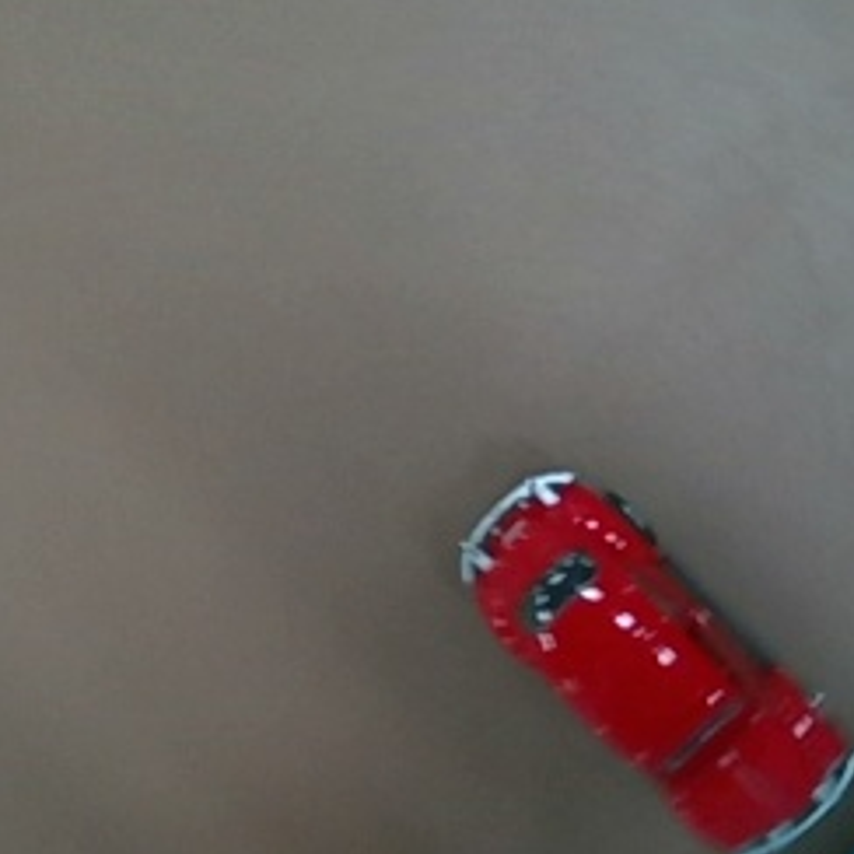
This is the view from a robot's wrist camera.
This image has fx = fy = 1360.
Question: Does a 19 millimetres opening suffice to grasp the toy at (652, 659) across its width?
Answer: No.

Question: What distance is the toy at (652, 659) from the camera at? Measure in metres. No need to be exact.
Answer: Approx. 0.32 metres.

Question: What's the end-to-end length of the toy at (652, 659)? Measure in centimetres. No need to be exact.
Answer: Approx. 11 centimetres.

